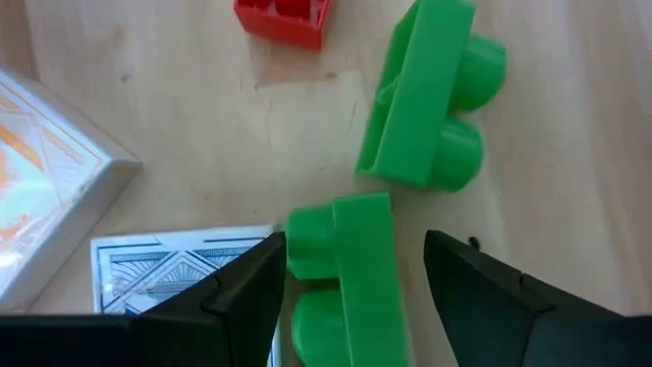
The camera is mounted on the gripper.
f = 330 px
If pixels are streamed from the bottom row upward, does the white-blue card pack arrive after the red brick at <284, 18>? No.
Which is horizontally closer to the right edge of the image, the white-blue card pack or the red brick at <284, 18>? The red brick.
Which way does the red brick at <284, 18> slide in the picture if it's pulled away from the white-blue card pack, right or left? Right.
If rows were numbered upward starting from the bottom edge, which of the red brick at <284, 18> or the white-blue card pack would be in a lower-numbered row? The white-blue card pack.
